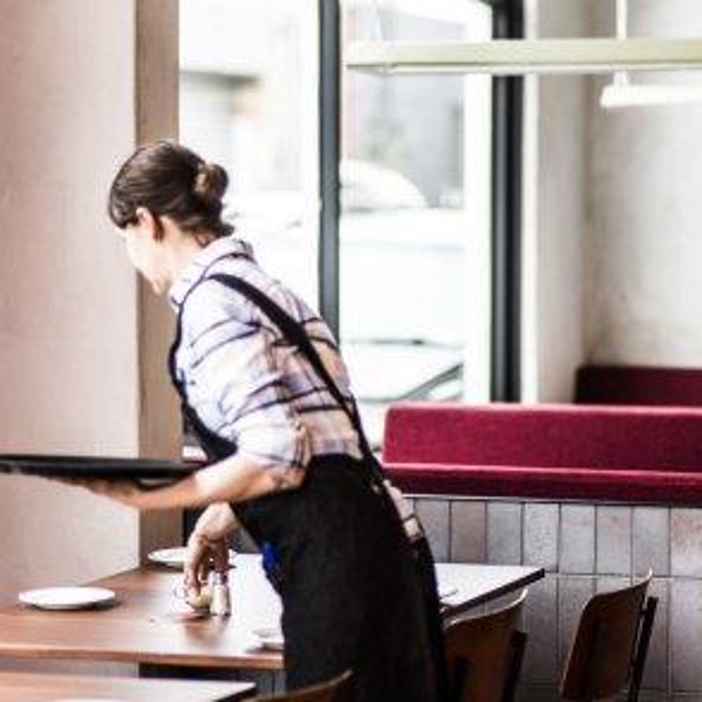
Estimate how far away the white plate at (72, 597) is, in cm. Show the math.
Opposite edges: (16, 597), (116, 597)
Real size ≈ 21.2 cm
Size in pixels = 116 − 16 = 100 px
Focal length ≈ 2190 px
Depth = focal length × real size ÷ size in pixels = 2190 × 21.2 ÷ 100 = 464.3 cm
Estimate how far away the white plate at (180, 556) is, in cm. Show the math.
Opposite edges: (146, 555), (236, 561)
Real size ≈ 21.3 cm
Size in pixels = √((236 − 146)² + (561 − 555)²) = 90 px
Depth = focal length × real size ÷ size in pixels = 2190 × 21.3 ÷ 90 = 518.3 cm
